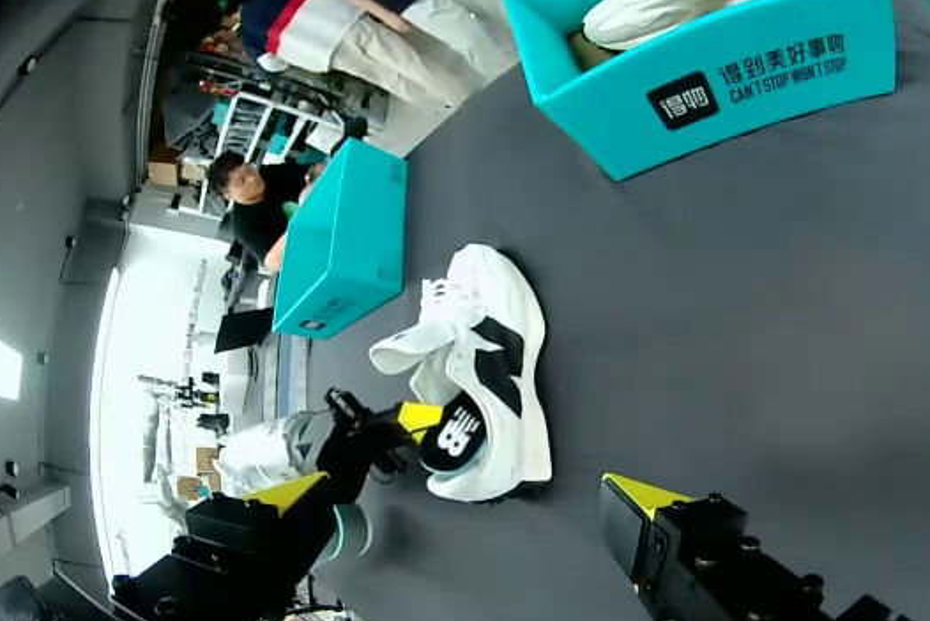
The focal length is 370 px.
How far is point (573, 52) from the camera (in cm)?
38.7
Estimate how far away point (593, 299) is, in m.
0.354
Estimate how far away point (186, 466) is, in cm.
321.5
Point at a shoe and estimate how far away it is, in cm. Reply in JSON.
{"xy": [495, 375], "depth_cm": 35.1}
